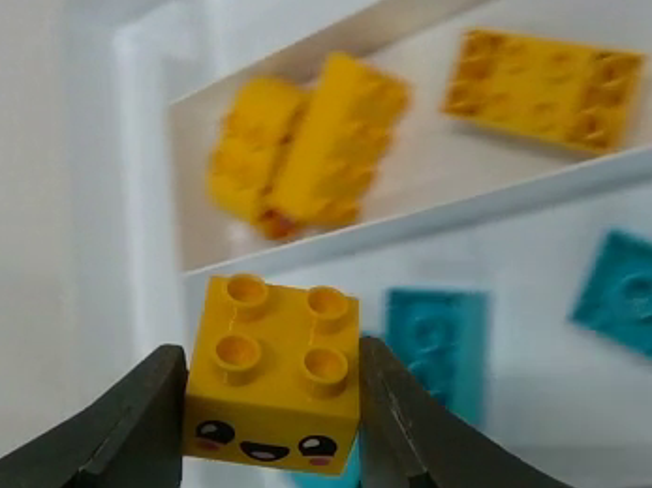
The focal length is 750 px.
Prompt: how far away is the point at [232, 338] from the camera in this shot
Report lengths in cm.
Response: approximately 13.3 centimetres

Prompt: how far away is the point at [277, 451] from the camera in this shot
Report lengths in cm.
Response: approximately 13.6 centimetres

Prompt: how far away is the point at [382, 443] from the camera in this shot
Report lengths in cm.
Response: approximately 9.6 centimetres

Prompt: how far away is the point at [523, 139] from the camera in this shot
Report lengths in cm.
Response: approximately 26.4 centimetres

